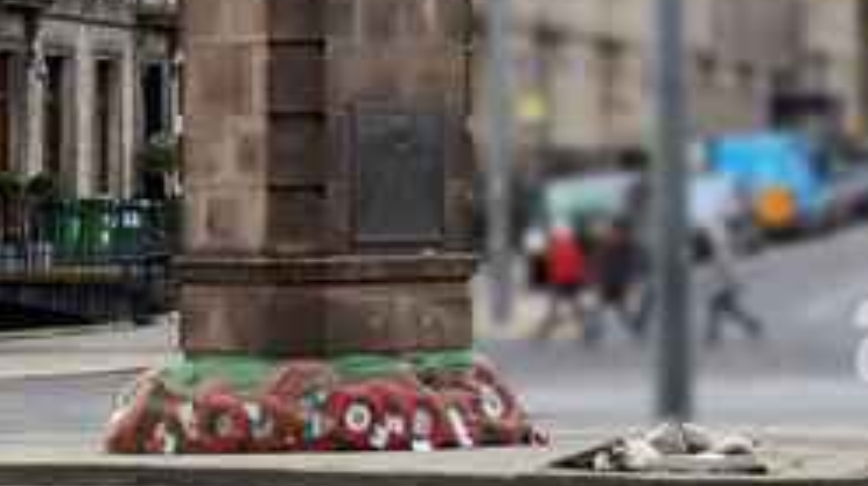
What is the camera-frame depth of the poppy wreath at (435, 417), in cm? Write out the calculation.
Edge pixels: (432, 391), (432, 451)
Real size across the line of sight ≈ 37.8 cm
Apparent size = 451 - 391 = 60 px
Focal length ≈ 3590 px
Depth = focal length * real size / apparent size = 3590 * 37.8 / 60 = 2261.7 cm
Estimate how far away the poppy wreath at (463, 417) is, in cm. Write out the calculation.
Edge pixels: (457, 391), (469, 449)
Real size across the line of sight ≈ 37.0 cm
Apparent size = sqrt((469 - 457)^2 + (449 - 391)^2) = 59 px
Depth = focal length * real size / apparent size = 3590 * 37.0 / 59 = 2251.4 cm
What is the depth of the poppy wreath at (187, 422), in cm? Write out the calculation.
Edge pixels: (190, 388), (190, 454)
Real size across the line of sight ≈ 41.8 cm
Apparent size = 454 - 388 = 66 px
Depth = focal length * real size / apparent size = 3590 * 41.8 / 66 = 2273.7 cm
